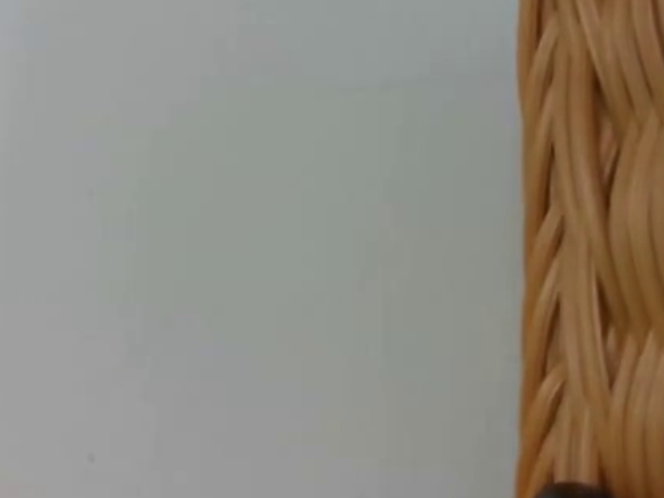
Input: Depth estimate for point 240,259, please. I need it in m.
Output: roughly 0.188 metres
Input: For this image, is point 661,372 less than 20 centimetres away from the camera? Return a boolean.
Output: true
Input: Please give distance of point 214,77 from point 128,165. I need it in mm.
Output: roughly 25 millimetres
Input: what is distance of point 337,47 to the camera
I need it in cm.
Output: roughly 20.4 centimetres
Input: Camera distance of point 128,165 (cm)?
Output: roughly 18.2 centimetres
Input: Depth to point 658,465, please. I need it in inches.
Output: roughly 4.1 inches
